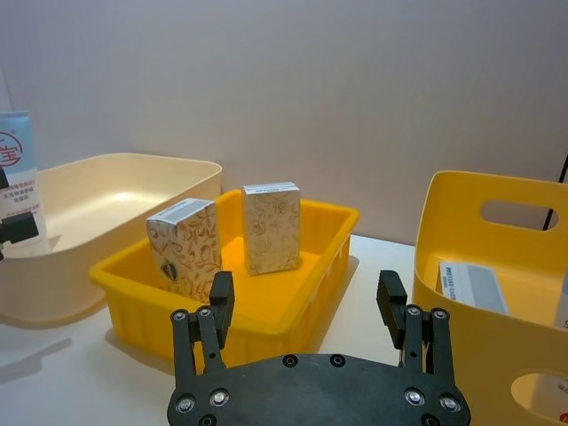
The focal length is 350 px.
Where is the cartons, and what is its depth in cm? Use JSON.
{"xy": [185, 248], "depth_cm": 31.1}
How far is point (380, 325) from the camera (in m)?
0.343
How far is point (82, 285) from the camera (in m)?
0.326
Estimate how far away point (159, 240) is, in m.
0.310
